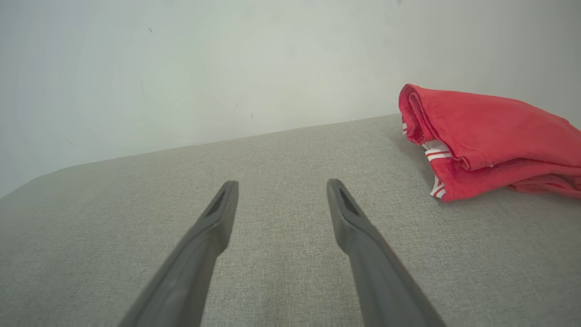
**I want to know how far the garment at (490, 136) is from the camera.
[A] 0.581 m
[B] 0.219 m
[C] 0.357 m
[D] 0.134 m**
[B]

**Tell me whether the point at (66, 188) is closer to the camera than the point at (401, 187).
[A] No
[B] Yes**
[A]

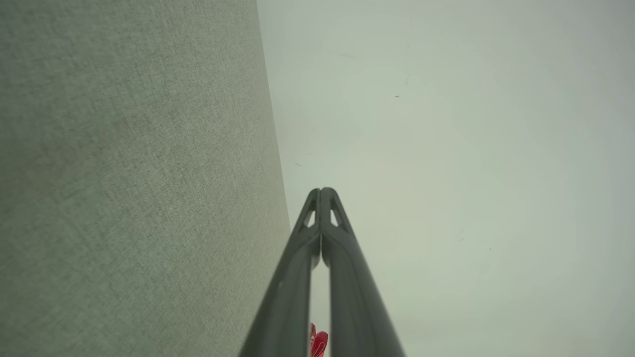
**I want to know how far the point at (472, 136) is from the camera.
[A] 0.529 m
[B] 0.339 m**
[A]

**Tell me whether the point at (207, 27) is closer to the camera than the point at (108, 28).
[A] Yes
[B] No**
[B]

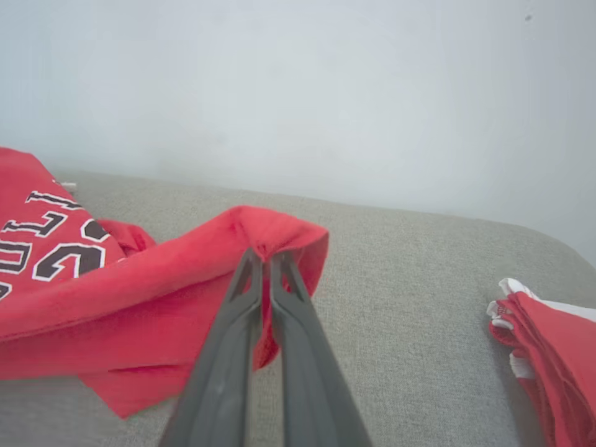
**I want to know how far the folded garment at (580, 353) is from the camera.
[A] 0.108 m
[B] 0.181 m**
[B]

**Tell me whether the point at (3, 210) is closer to the camera than the point at (293, 120).
[A] No
[B] Yes**
[B]

